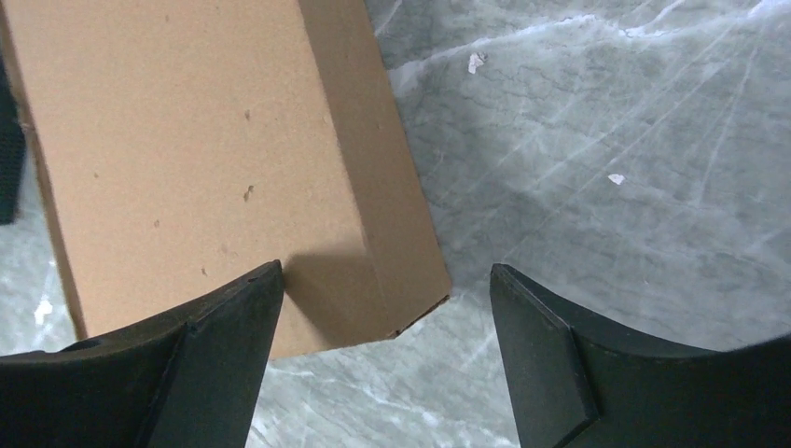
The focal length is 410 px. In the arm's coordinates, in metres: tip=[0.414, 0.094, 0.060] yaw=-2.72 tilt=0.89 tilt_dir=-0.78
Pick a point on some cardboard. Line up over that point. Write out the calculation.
Cardboard: at (218, 142)
Spot straight below the gripper: (387, 272)
Error right in the image ≈ -0.067 m
Error up in the image ≈ 0.050 m
Image right, in the arm's axes = (cos(yaw), sin(yaw)) = (cos(-2.72), sin(-2.72)) = (-0.912, -0.409)
Image up, in the arm's axes = (-sin(yaw), cos(yaw)) = (0.409, -0.912)
Move = error right * image right + error up * image up = -0.067 * (-0.912, -0.409) + 0.050 * (0.409, -0.912) = (0.082, -0.018) m
Target = tip + move = (0.414, 0.094) + (0.082, -0.018) = (0.496, 0.076) m
Length of the move = sqrt(0.082^2 + (-0.018)^2) = 0.084 m
Lined up to begin with (within 0.02 m)? 0.084 >= 0.02, so no
